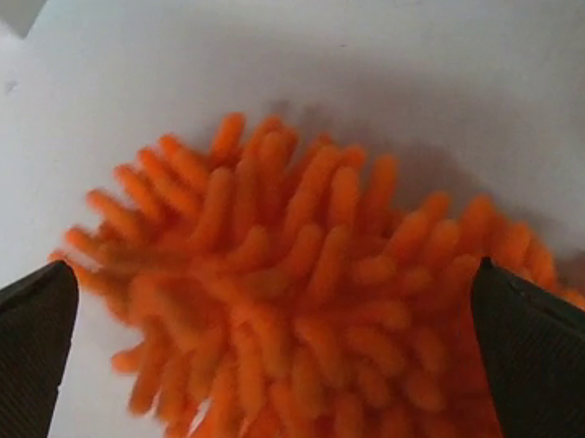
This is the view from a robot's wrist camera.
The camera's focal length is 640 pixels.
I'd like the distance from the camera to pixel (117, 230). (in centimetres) That's 19.1 centimetres.
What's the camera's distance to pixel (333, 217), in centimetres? Close to 16.7 centimetres.
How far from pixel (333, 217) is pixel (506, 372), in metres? ~0.059 metres
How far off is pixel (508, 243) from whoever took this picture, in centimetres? It's about 16.5 centimetres away.
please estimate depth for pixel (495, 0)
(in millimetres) I'd say 215 millimetres.
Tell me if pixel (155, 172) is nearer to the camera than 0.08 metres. No.
